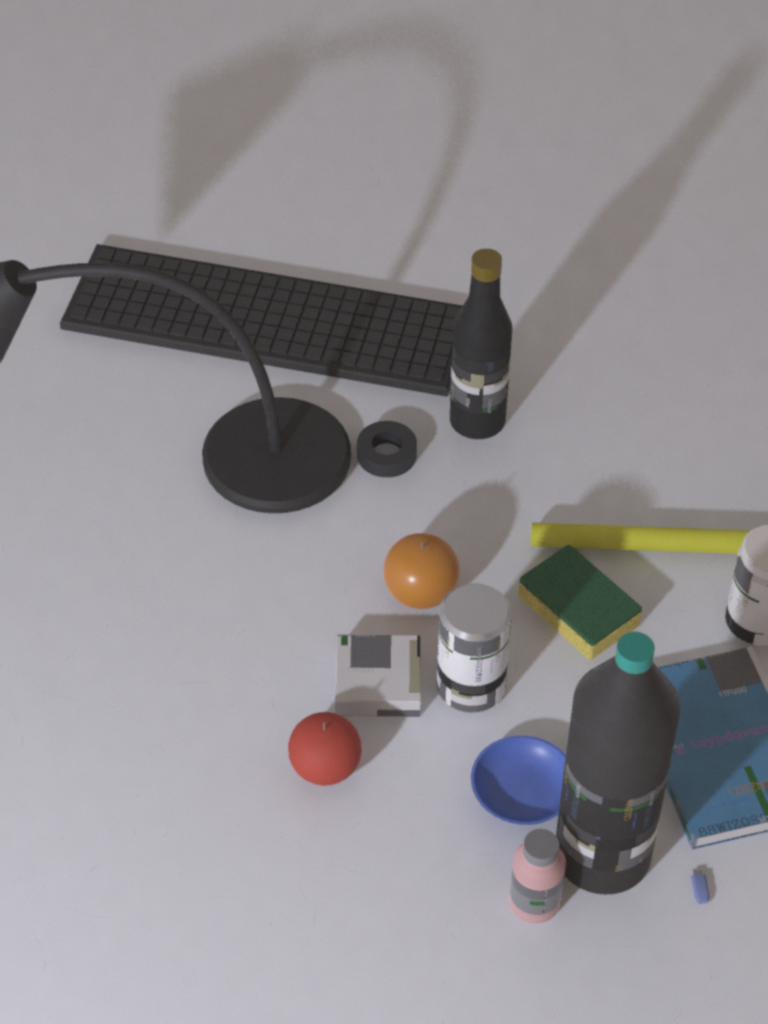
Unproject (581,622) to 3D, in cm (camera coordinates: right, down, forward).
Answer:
(19.0, 10.6, 207.1)

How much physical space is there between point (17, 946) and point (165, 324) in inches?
29.62

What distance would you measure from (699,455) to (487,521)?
0.795 feet

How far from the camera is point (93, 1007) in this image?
1.839 m

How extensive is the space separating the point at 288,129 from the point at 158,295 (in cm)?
33.1

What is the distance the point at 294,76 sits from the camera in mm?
2646

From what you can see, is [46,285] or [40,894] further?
[46,285]

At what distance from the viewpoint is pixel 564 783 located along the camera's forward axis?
1843mm

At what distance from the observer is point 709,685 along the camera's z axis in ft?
6.683

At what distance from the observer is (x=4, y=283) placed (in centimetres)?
203.6

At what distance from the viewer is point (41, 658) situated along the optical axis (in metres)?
2.076

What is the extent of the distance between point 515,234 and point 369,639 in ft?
2.033

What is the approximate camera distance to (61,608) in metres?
2.115

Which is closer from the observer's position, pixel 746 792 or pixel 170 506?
pixel 746 792

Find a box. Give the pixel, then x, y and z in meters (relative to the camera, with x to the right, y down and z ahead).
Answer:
(378,675), at (-0.005, 0.155, 2.034)

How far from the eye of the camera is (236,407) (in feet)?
7.430

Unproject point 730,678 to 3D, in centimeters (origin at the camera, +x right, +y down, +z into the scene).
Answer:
(32.9, 15.8, 204.2)
